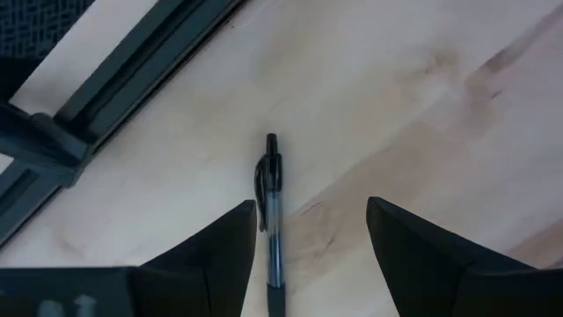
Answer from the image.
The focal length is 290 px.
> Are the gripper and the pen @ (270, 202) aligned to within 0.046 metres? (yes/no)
Yes.
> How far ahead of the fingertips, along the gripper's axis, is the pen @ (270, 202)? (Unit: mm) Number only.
40
